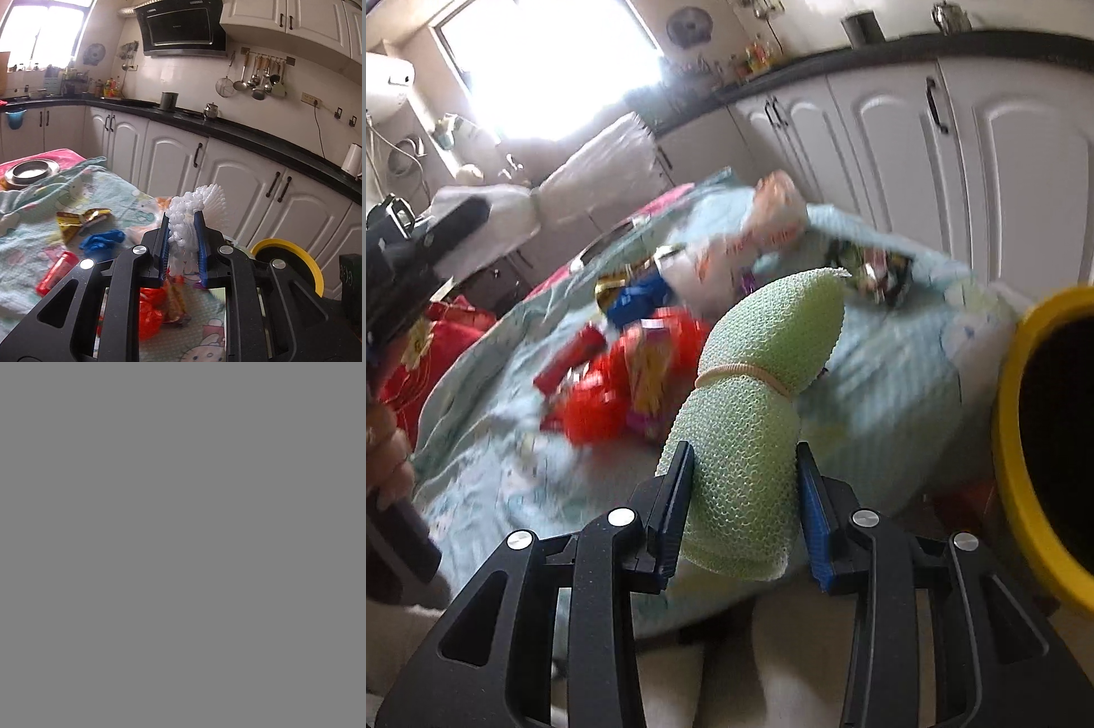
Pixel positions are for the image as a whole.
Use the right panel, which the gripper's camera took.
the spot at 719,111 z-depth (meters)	1.31
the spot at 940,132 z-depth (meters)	0.49
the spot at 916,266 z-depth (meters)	0.22
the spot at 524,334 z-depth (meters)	0.50
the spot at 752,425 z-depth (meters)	0.11
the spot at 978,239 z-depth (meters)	0.60
